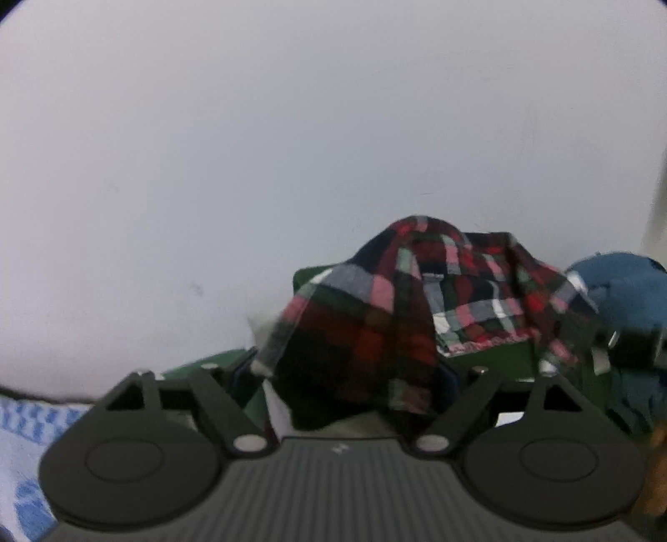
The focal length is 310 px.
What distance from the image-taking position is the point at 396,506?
0.150ft

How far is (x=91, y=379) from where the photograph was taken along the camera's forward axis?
10.72 inches

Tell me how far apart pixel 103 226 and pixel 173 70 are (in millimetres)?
131

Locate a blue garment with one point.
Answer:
[621,292]

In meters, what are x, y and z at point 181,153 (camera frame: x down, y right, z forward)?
(-0.088, -0.111, 0.181)

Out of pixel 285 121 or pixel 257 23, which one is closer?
pixel 257 23

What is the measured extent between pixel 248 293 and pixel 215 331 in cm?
6.1

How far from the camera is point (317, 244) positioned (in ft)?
0.854

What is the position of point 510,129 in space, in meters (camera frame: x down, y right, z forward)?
(-0.143, 0.158, 0.237)

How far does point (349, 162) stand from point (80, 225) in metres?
0.224

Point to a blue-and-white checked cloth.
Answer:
(29, 421)

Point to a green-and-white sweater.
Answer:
[492,359]

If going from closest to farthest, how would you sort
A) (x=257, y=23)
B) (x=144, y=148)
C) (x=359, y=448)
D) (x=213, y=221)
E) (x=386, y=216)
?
1. (x=359, y=448)
2. (x=257, y=23)
3. (x=144, y=148)
4. (x=213, y=221)
5. (x=386, y=216)

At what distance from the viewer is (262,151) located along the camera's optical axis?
200mm

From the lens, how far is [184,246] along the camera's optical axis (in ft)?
0.739

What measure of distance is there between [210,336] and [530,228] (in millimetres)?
384

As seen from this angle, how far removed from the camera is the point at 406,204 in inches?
10.25

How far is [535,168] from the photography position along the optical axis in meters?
0.273

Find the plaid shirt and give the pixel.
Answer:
(417, 309)

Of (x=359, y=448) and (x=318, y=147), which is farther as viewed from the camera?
(x=318, y=147)

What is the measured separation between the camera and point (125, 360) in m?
0.280
